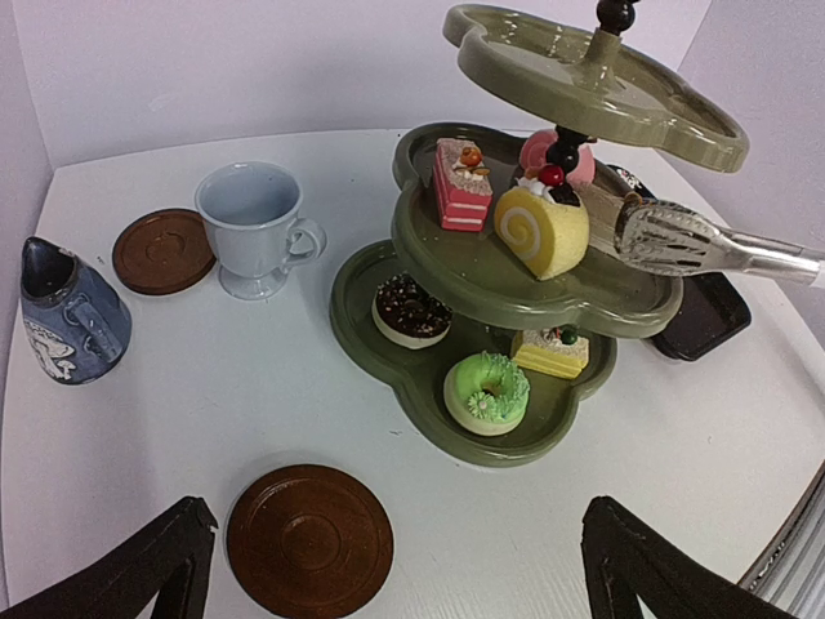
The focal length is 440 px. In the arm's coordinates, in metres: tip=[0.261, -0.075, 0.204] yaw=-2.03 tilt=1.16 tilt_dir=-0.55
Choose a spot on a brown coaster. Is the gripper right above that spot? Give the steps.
Brown coaster: at (307, 531)
Where the gripper would land: (336, 582)
Error right in the picture ≈ -0.021 m
Error up in the picture ≈ 0.033 m
Picture right, in the arm's axes = (cos(yaw), sin(yaw)) = (cos(-2.03), sin(-2.03)) = (-0.443, -0.896)
Picture up, in the arm's axes = (-sin(yaw), cos(yaw)) = (0.896, -0.443)
Move = error right × picture right + error up × picture up = -0.021 × (-0.443, -0.896) + 0.033 × (0.896, -0.443) = (0.039, 0.004) m
Target = tip + move = (0.261, -0.075) + (0.039, 0.004) = (0.300, -0.071) m
Length of the move = √(0.039² + 0.004²) = 0.039 m
Lined up (within 0.02 m)? 0.039 ≥ 0.02, so no
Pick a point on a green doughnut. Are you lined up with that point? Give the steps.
Green doughnut: at (485, 386)
Where the gripper would land: (336, 582)
Error right in the picture ≈ 0.106 m
Error up in the picture ≈ 0.149 m
Picture right, in the arm's axes = (cos(yaw), sin(yaw)) = (cos(-2.03), sin(-2.03)) = (-0.443, -0.896)
Picture up, in the arm's axes = (-sin(yaw), cos(yaw)) = (0.896, -0.443)
Move = error right × picture right + error up × picture up = 0.106 × (-0.443, -0.896) + 0.149 × (0.896, -0.443) = (0.087, -0.161) m
Target = tip + move = (0.261, -0.075) + (0.087, -0.161) = (0.348, -0.236) m
Length of the move = √(0.087² + (-0.161)²) = 0.183 m
Lined up (within 0.02 m)? 0.183 ≥ 0.02, so no
